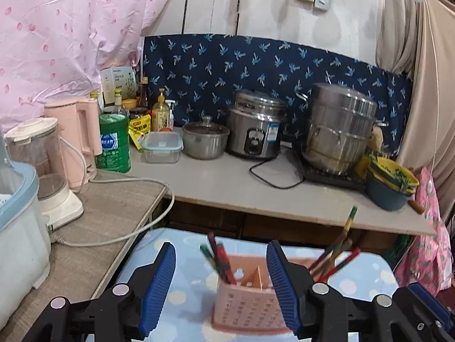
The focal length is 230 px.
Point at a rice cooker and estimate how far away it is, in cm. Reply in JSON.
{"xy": [256, 120], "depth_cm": 81.5}
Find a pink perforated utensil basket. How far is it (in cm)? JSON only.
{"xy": [242, 310], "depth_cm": 30.0}
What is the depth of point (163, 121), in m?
0.968
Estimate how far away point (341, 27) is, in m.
0.855
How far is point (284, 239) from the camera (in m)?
0.798
